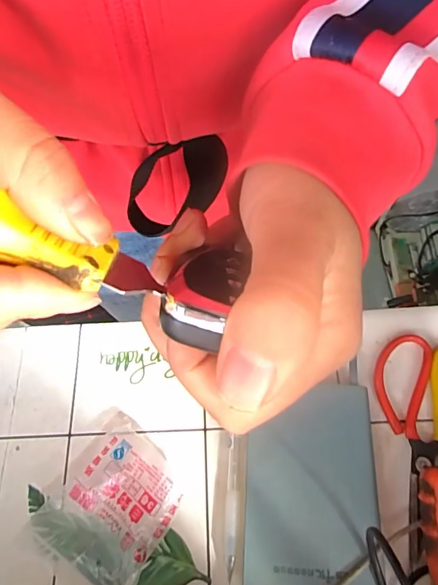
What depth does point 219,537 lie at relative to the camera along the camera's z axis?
1.098 feet

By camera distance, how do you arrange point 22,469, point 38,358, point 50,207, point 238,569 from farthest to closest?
point 38,358, point 22,469, point 238,569, point 50,207

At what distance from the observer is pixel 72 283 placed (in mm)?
110

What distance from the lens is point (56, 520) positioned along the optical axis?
13.45 inches

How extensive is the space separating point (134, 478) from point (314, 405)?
154mm

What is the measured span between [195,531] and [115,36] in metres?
0.337

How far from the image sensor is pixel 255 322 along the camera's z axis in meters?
0.094

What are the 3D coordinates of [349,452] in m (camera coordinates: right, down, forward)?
(0.102, 0.125, 0.342)

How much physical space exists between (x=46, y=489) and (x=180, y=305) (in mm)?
321

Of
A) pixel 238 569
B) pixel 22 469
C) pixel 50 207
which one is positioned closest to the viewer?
pixel 50 207

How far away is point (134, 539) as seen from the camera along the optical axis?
1.058 ft

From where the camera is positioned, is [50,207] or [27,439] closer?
[50,207]

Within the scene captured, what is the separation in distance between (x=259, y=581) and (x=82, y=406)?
19.7 centimetres

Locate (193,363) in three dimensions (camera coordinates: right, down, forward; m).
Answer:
(-0.007, 0.021, 0.126)

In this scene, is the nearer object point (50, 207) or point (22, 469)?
point (50, 207)

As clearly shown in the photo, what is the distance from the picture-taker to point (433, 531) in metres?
0.294

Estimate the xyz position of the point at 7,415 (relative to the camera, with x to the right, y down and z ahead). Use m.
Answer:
(-0.188, 0.110, 0.381)

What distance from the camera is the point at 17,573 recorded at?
13.08 inches

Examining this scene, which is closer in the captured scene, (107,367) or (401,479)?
(401,479)

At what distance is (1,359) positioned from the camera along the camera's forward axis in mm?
409

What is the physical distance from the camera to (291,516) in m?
0.328

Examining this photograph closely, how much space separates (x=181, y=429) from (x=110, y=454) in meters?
0.063

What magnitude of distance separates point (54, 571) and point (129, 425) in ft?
0.384
